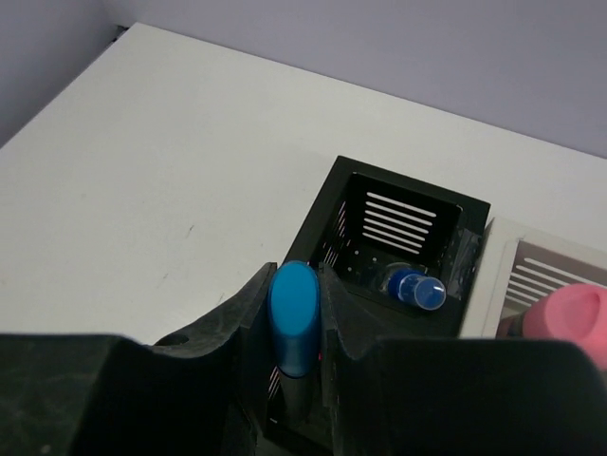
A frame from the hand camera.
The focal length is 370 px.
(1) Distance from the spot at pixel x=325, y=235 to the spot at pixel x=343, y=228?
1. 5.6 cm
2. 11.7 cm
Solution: 1. 5.6 cm
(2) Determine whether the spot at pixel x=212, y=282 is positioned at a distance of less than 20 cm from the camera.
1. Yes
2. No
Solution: 2. No
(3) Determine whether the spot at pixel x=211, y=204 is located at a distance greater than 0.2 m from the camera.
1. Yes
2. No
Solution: 1. Yes
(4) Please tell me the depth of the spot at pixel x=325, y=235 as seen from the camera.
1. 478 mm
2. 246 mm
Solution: 2. 246 mm
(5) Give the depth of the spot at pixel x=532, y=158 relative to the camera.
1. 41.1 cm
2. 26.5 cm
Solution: 1. 41.1 cm
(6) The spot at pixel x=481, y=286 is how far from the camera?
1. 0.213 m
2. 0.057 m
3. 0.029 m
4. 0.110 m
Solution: 1. 0.213 m
